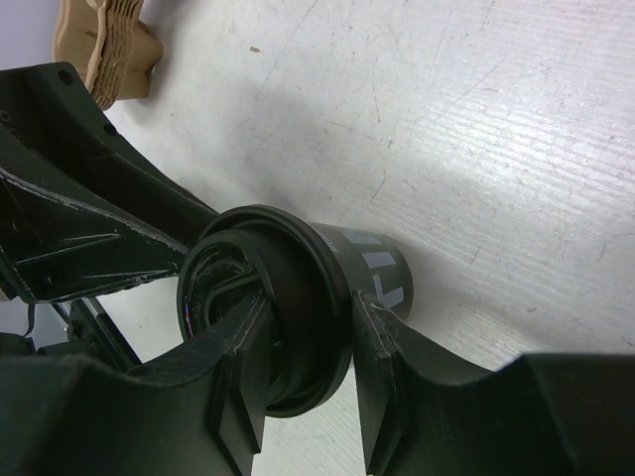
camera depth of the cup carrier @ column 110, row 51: 33.5 centimetres
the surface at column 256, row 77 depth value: 30.0 centimetres
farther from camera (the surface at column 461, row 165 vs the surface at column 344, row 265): The surface at column 461, row 165
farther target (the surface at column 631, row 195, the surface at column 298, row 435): The surface at column 298, row 435
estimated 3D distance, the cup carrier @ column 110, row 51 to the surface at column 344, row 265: 31.5 centimetres
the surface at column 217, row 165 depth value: 33.4 centimetres
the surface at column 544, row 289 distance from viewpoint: 17.9 centimetres
